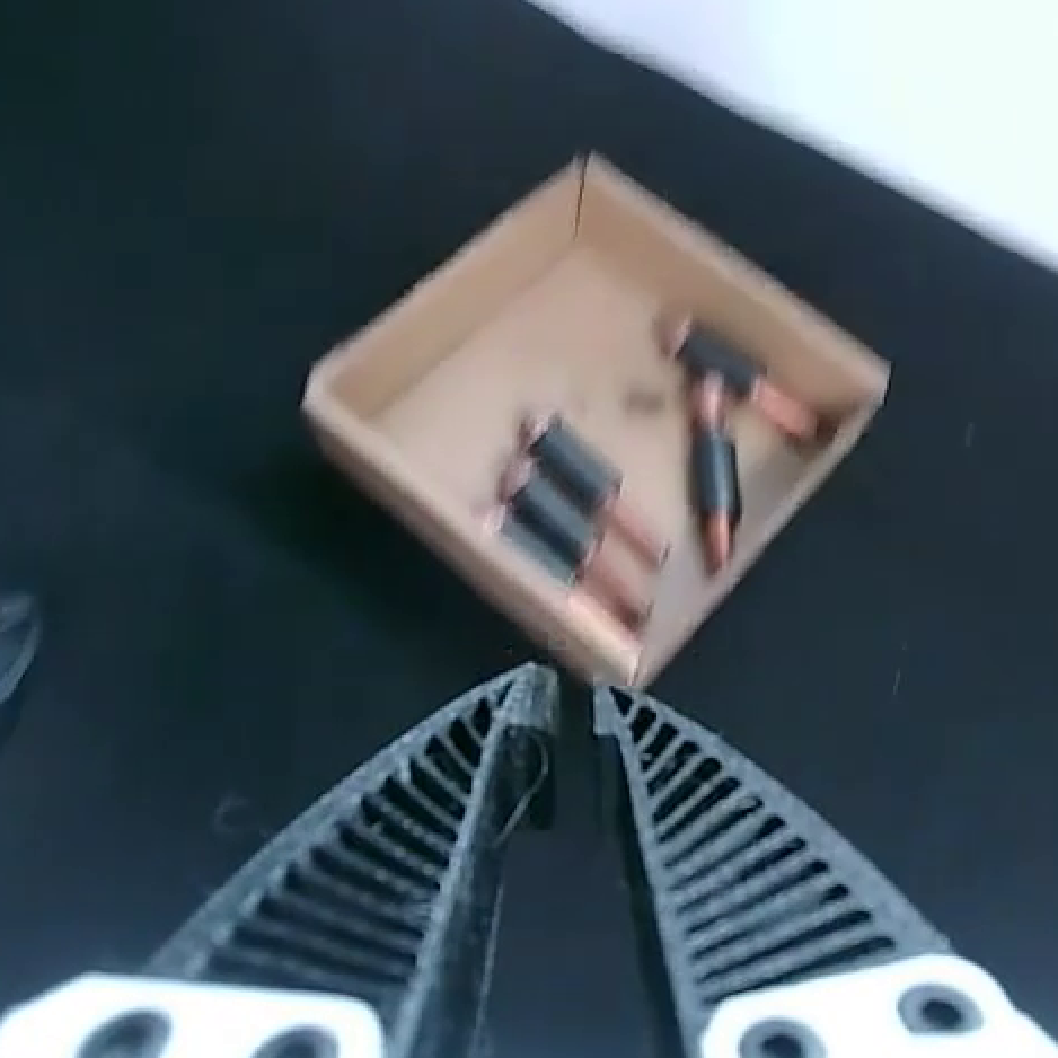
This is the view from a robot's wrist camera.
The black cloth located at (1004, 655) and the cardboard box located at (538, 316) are 230 mm apart.
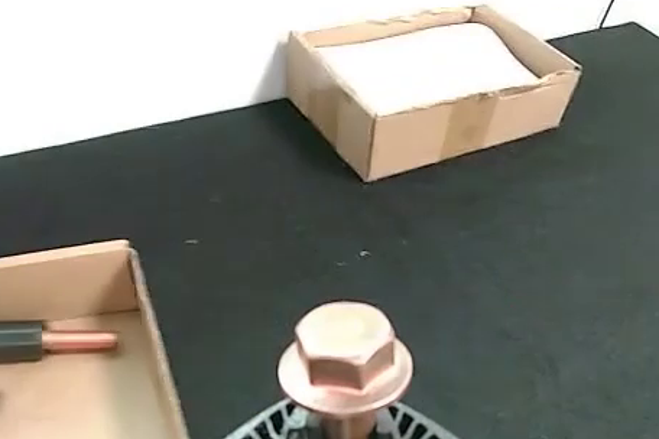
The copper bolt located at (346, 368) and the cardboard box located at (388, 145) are 342 mm apart.
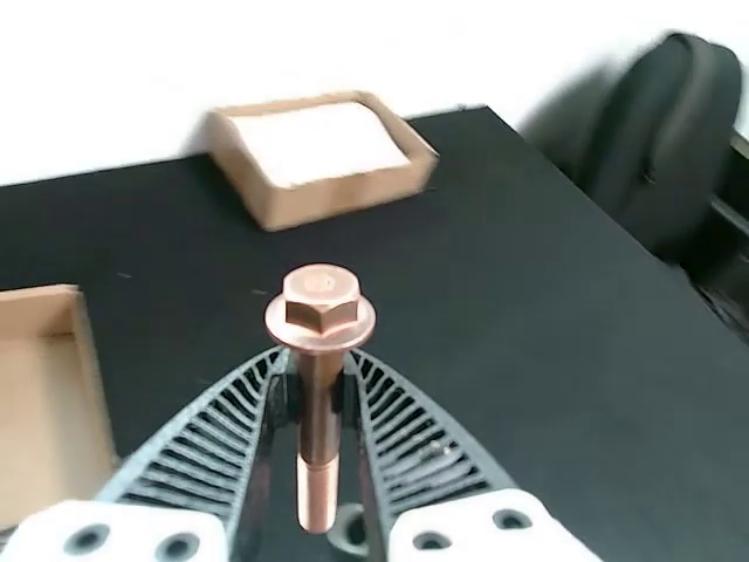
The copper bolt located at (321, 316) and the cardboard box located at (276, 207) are 359 mm apart.
